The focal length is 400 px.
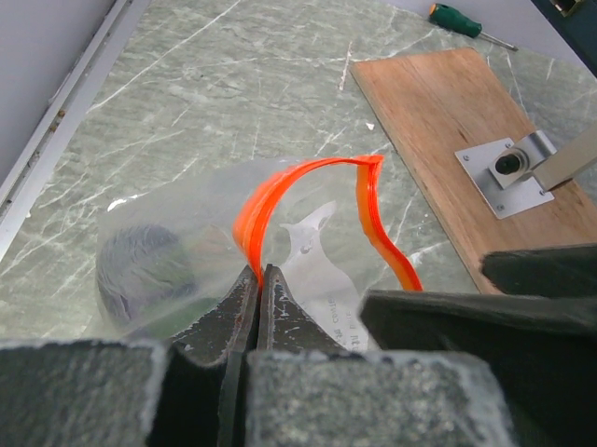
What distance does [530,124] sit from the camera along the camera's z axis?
0.576 meters

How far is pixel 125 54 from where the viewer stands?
48.0 centimetres

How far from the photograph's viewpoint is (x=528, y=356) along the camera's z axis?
0.310 ft

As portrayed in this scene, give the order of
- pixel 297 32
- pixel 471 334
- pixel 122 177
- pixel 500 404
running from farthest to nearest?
pixel 297 32
pixel 122 177
pixel 471 334
pixel 500 404

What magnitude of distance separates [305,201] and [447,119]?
0.781 ft

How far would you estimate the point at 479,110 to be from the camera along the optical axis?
56.5cm

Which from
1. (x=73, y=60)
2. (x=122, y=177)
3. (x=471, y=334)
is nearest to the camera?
(x=471, y=334)

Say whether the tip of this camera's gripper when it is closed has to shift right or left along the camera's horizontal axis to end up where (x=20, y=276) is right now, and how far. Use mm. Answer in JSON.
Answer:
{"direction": "left", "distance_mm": 234}

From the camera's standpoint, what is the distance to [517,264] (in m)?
0.181

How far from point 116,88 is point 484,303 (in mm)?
470

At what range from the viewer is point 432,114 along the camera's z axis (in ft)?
1.767

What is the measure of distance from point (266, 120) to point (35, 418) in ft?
1.561

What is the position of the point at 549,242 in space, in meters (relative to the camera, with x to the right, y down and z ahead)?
(0.297, 0.023, 0.485)

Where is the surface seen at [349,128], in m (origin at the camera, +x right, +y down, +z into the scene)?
(0.063, -0.119, 0.509)

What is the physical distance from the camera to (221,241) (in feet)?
1.331

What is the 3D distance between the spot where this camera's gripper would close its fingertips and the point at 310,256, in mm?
273

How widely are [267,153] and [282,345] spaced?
401mm

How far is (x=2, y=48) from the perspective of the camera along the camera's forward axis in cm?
36.7

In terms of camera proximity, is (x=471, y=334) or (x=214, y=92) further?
(x=214, y=92)

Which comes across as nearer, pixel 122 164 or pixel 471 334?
pixel 471 334

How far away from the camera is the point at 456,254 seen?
1.512 feet

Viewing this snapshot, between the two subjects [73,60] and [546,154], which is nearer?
[546,154]

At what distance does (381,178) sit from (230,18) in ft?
1.008

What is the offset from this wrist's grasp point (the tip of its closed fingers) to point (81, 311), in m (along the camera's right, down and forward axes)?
(-0.177, 0.059, 0.193)

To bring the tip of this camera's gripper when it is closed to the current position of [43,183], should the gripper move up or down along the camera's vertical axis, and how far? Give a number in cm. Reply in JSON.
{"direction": "up", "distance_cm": 5.8}

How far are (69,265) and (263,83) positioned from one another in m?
0.313

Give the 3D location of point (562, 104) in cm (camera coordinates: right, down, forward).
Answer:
(40.8, -18.4, 63.4)
